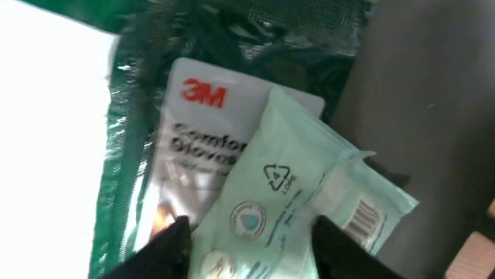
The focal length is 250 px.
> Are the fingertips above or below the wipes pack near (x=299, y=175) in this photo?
Below.
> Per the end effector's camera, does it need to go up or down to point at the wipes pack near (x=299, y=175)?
Up.
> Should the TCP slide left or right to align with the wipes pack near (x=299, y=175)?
Right.
